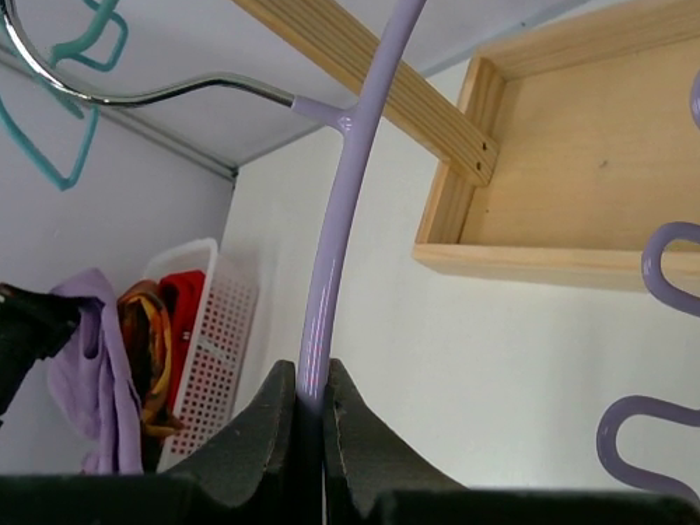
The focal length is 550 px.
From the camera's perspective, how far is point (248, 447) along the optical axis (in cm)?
8.5

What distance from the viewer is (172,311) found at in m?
0.710

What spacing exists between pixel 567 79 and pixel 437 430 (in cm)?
36.1

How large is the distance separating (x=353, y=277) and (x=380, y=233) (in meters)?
0.064

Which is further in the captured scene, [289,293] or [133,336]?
[289,293]

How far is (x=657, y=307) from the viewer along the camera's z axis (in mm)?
416

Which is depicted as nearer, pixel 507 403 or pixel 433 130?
pixel 507 403

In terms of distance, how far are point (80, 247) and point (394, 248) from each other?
55.4 cm

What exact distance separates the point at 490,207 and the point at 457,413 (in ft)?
0.676

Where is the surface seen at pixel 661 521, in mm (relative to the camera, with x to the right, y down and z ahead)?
(19, 16, 33)

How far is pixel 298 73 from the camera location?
0.795m

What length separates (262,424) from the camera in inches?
3.74

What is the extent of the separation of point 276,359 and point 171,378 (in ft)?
0.449

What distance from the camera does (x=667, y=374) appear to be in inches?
15.51

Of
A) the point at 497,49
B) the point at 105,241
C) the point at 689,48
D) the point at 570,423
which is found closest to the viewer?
the point at 570,423

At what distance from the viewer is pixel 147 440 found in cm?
65.7

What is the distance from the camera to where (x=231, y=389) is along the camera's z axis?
0.769 meters

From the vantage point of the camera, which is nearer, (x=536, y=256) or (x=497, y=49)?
(x=536, y=256)

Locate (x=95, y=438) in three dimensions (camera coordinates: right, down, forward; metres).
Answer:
(-0.323, 0.224, 0.668)

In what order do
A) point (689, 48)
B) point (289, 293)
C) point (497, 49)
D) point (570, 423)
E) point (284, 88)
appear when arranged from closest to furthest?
point (570, 423), point (689, 48), point (497, 49), point (289, 293), point (284, 88)

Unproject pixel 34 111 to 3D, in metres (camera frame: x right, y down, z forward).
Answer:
(-0.505, -0.242, 0.862)

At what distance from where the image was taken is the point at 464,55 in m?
0.692

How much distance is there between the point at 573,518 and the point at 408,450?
0.056m
